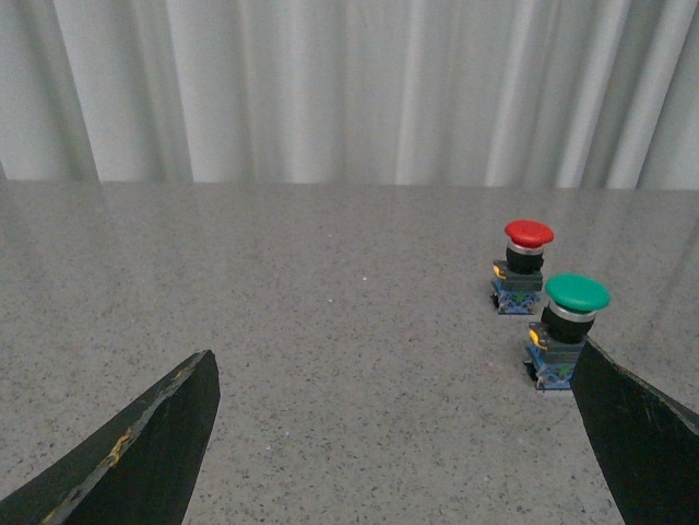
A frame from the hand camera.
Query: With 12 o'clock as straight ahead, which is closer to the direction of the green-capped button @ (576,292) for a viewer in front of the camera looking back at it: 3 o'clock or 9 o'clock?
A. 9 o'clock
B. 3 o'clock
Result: A
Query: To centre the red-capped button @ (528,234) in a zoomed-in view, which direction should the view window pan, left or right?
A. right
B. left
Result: A
